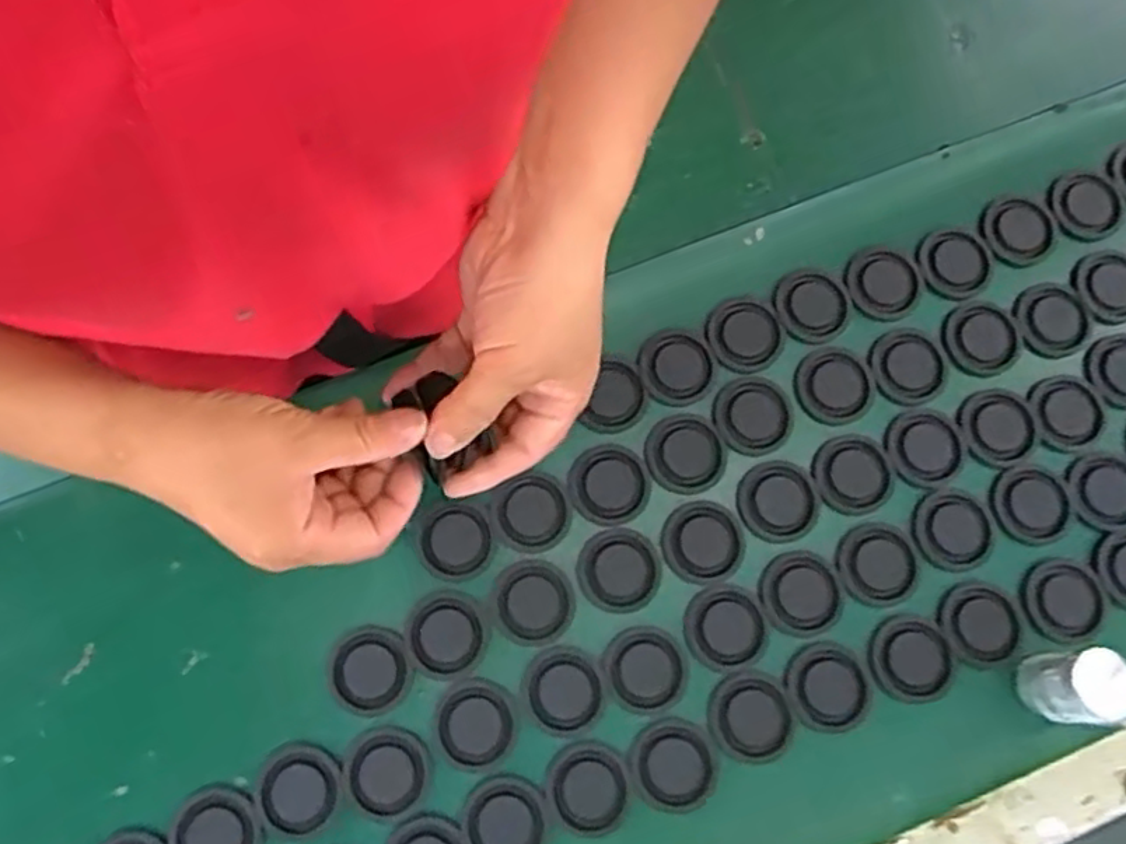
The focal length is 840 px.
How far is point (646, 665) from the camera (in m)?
0.462
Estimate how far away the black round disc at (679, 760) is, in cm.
45.1
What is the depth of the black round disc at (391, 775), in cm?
44.7
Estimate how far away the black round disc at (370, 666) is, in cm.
45.8
